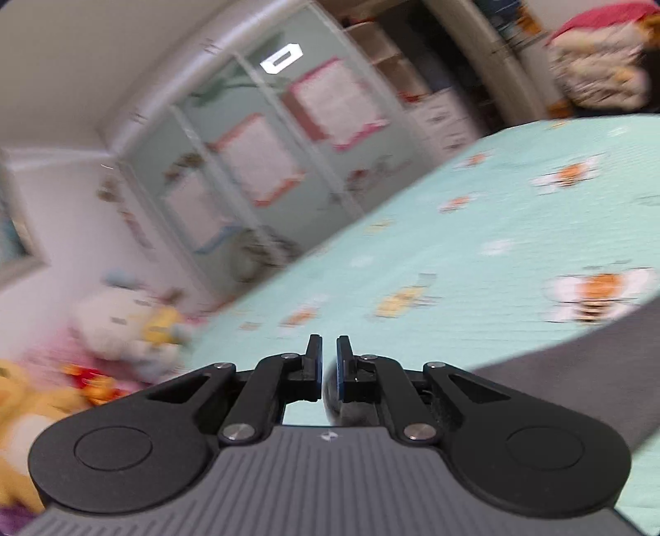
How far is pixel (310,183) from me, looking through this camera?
2.18 m
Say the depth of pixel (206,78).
1.92 m
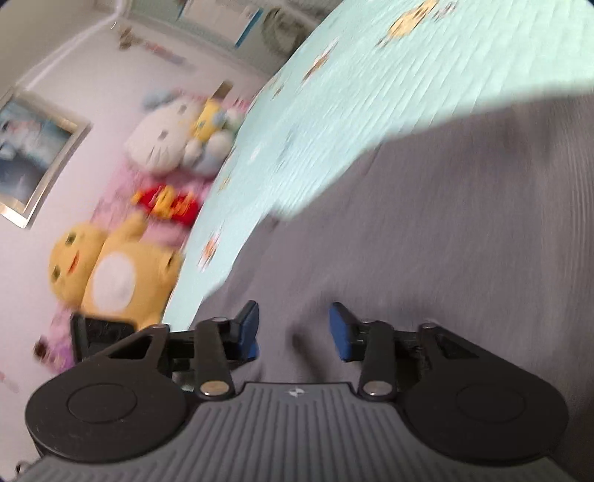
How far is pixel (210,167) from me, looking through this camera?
1.25 m
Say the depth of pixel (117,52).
1.39 m
